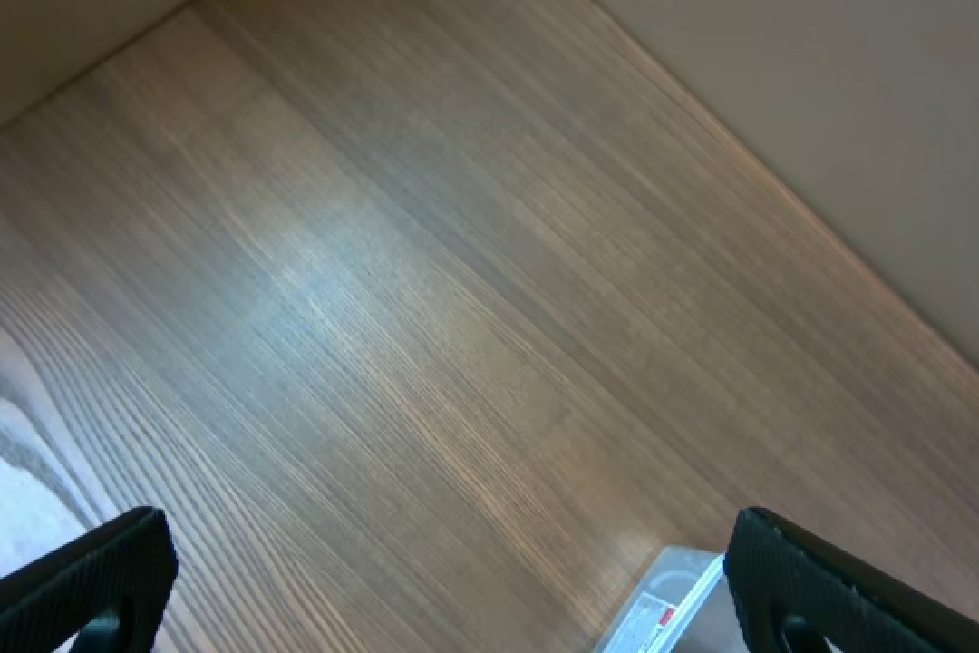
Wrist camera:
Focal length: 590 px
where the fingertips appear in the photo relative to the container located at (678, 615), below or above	Above
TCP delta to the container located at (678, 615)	Right by 13.0 cm, down by 22.8 cm, forward by 16.2 cm
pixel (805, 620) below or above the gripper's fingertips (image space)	Below
